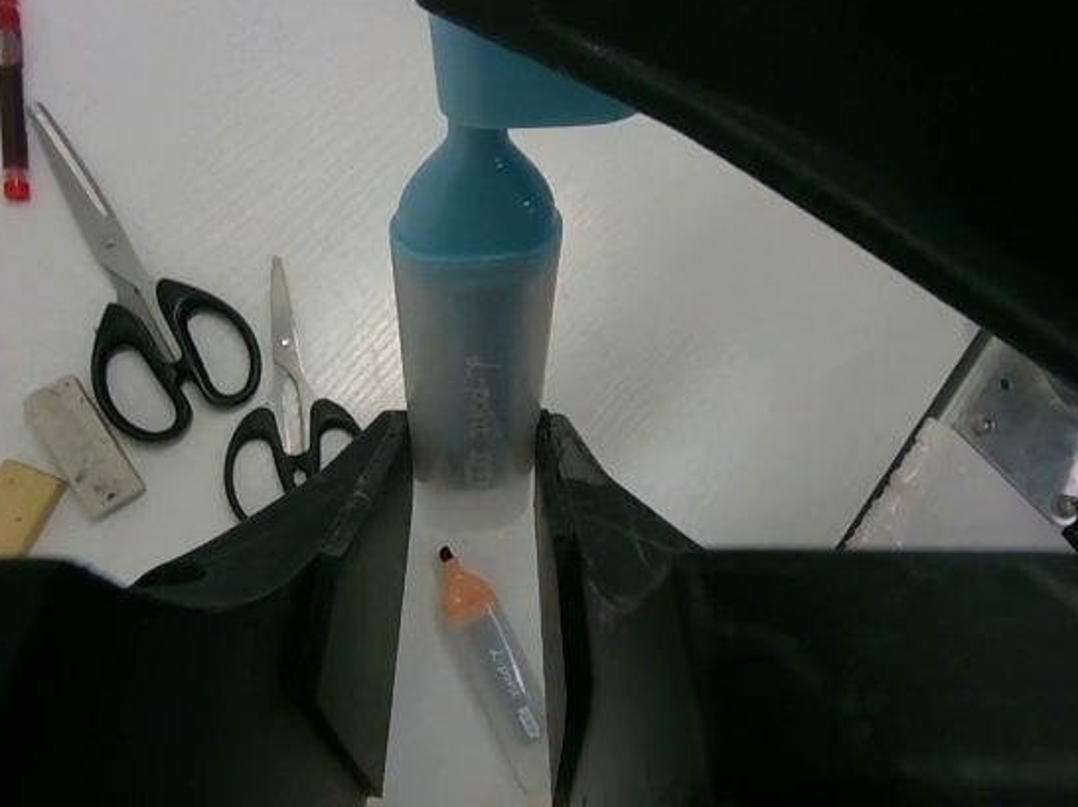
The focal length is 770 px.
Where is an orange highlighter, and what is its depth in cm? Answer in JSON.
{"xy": [480, 634], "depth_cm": 31.0}
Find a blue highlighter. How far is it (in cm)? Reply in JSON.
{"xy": [476, 225], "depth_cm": 10.0}
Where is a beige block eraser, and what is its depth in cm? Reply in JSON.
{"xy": [10, 515], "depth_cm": 27.8}
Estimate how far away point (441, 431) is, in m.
0.132
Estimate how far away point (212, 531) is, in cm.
30.4
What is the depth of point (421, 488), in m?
0.147
